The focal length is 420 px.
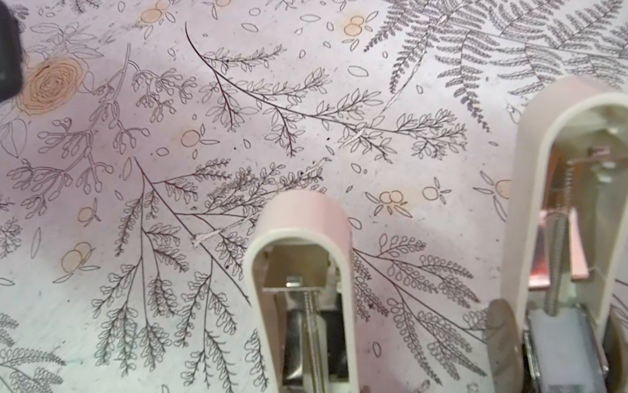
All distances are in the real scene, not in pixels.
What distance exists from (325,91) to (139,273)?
4.29 inches

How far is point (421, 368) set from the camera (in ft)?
0.434

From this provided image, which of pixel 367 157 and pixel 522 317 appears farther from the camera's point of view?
pixel 367 157

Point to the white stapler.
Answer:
(579, 86)

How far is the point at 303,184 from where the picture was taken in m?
0.174

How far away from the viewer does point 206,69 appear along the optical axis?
216 millimetres

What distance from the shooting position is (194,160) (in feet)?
0.616

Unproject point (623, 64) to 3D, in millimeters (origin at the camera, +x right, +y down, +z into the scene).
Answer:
(127, -50, 182)

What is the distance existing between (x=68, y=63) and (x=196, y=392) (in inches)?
7.40

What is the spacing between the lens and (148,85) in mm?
217

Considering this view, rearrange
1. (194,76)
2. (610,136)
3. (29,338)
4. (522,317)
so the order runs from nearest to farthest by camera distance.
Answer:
(610,136) → (522,317) → (29,338) → (194,76)

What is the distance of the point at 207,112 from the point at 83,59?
0.090 m

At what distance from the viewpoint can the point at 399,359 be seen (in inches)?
5.30

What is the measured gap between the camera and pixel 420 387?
130 millimetres

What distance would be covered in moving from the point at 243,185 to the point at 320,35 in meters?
0.087

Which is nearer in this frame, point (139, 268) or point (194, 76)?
point (139, 268)

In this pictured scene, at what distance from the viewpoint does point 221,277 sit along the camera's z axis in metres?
0.158

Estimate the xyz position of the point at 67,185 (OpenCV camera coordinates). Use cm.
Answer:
(-11.2, -0.4, 19.1)
